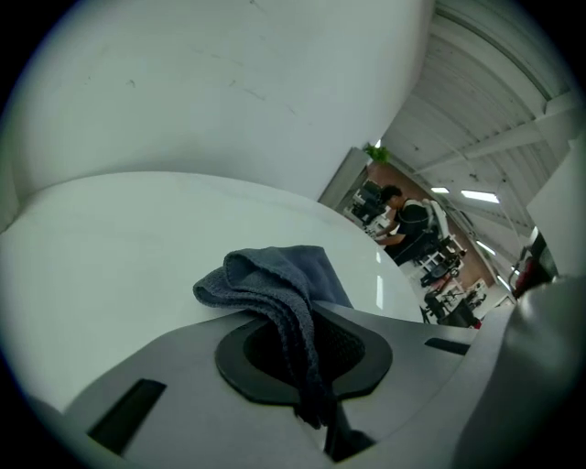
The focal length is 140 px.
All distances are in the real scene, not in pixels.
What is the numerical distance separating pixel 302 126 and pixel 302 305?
470 mm

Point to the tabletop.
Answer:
(100, 266)

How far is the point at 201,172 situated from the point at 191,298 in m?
0.25

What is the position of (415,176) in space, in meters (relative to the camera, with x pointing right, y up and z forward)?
(4.073, 2.002, 3.664)

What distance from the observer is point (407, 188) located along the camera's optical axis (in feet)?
12.78

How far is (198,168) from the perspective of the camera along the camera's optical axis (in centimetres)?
22.3

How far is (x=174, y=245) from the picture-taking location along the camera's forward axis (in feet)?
0.34

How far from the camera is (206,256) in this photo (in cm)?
11.5

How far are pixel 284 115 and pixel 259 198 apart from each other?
24.1 cm

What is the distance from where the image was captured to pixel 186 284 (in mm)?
89

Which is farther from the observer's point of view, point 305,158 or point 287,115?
point 305,158

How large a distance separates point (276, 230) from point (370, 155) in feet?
4.30

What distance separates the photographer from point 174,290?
0.263 ft

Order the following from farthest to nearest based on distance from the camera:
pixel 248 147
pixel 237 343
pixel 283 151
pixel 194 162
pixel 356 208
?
pixel 356 208
pixel 283 151
pixel 248 147
pixel 194 162
pixel 237 343

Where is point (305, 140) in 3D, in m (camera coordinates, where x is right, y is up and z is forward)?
(0.035, 0.327, 0.427)

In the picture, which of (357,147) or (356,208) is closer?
(357,147)

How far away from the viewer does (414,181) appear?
373.7cm

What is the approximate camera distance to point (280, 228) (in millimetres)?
208

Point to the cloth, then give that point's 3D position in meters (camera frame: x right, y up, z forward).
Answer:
[275,275], at (-0.014, -0.029, 0.097)
